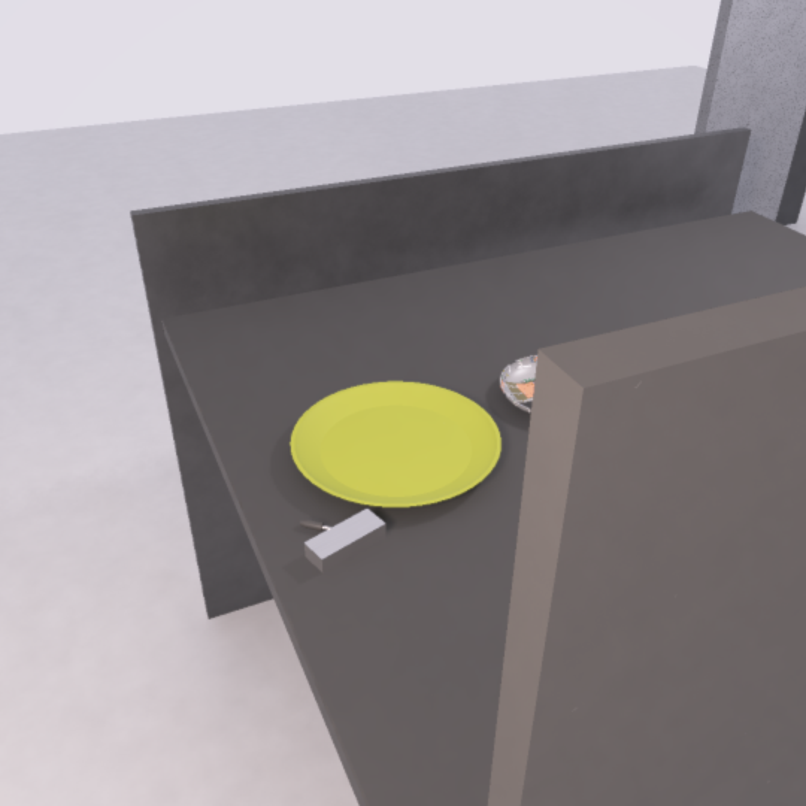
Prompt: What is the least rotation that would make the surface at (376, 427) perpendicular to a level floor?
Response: 90 deg

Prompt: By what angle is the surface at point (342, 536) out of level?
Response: 1 deg

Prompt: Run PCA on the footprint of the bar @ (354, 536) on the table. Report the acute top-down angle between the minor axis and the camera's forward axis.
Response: 40 deg

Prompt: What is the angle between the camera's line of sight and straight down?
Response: 56 deg

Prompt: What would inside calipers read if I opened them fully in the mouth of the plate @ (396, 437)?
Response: 24 cm

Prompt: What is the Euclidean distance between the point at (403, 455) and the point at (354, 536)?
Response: 16 cm

